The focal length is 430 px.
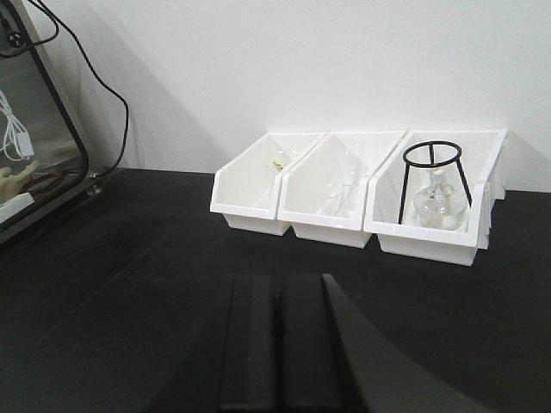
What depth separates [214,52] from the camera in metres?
0.908

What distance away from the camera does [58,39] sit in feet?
3.818

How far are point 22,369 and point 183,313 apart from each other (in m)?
0.255

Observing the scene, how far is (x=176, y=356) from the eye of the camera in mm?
589

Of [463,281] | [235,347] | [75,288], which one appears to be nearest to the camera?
[235,347]

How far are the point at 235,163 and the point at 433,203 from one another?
0.387m

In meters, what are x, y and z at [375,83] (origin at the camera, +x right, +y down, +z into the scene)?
(0.176, -0.196, 0.753)

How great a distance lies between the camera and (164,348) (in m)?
0.609

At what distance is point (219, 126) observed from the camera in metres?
1.017

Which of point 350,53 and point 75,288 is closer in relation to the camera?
point 350,53

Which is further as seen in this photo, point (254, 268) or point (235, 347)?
point (254, 268)

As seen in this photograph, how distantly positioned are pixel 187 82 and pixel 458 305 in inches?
29.62

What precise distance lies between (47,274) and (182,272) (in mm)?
325

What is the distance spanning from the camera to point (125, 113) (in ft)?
3.889

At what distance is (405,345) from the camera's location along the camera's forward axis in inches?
19.99

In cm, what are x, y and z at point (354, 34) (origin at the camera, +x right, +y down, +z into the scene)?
(13.3, -27.2, 72.7)

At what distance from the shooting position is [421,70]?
699 mm

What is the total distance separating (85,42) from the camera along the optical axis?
112.0 centimetres

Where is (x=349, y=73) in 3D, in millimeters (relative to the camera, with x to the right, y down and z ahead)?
(131, -219, 769)

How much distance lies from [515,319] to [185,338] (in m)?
0.427

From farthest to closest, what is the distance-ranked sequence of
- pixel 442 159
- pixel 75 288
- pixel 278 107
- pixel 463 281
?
pixel 278 107
pixel 75 288
pixel 442 159
pixel 463 281

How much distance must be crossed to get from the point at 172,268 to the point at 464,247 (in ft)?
1.615

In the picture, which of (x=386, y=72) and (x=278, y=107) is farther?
(x=278, y=107)
